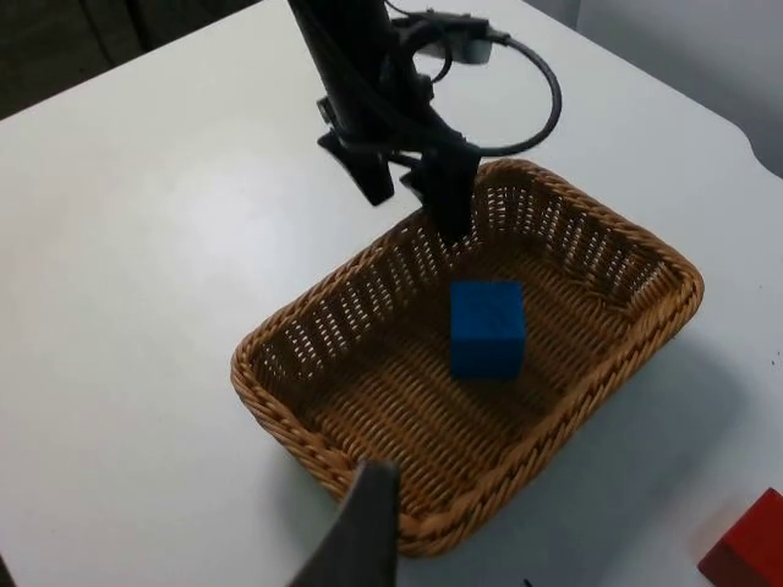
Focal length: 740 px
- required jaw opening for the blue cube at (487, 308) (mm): 50
